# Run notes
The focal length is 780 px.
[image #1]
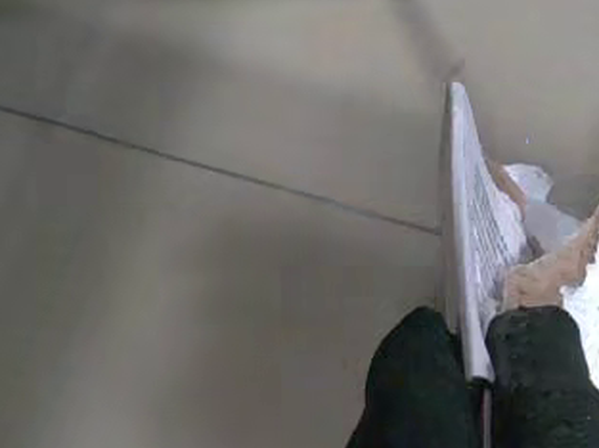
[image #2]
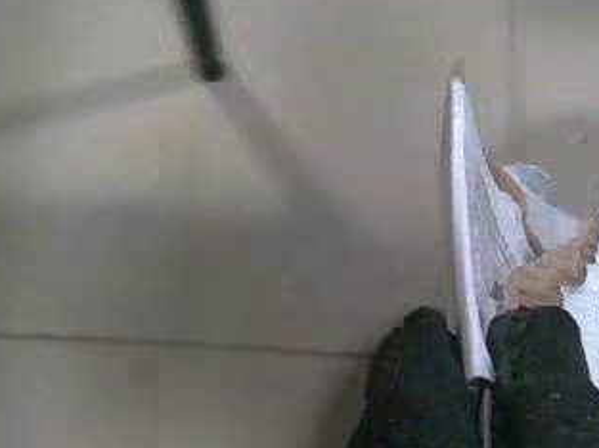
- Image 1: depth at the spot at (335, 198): 68 cm
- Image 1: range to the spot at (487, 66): 74 cm
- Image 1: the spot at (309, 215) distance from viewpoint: 67 cm
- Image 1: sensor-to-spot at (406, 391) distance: 7 cm
